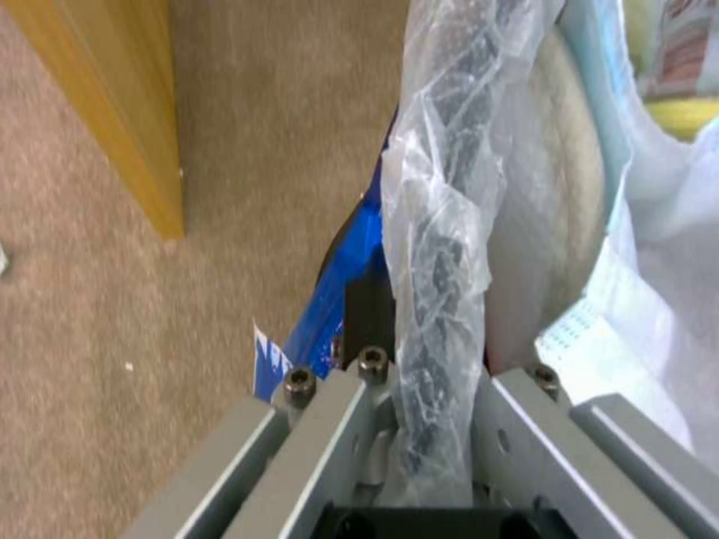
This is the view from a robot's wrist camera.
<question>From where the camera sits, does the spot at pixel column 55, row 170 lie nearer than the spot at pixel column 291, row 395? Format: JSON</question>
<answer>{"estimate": false}</answer>
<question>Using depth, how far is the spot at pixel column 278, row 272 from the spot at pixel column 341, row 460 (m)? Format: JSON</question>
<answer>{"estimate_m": 0.360}</answer>
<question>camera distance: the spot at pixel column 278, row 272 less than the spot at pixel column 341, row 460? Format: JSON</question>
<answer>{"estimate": false}</answer>
